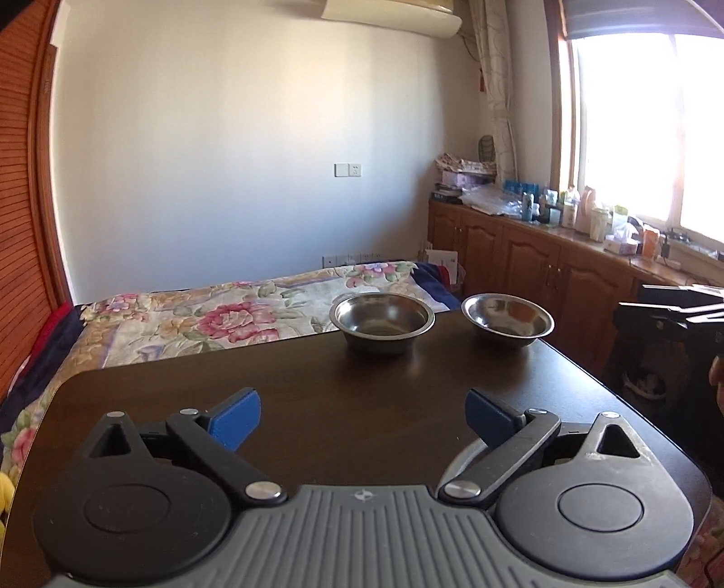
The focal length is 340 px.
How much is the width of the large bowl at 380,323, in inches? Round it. 5 inches
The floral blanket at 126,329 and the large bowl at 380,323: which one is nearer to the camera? The large bowl
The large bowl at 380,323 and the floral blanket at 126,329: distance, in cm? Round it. 94 centimeters
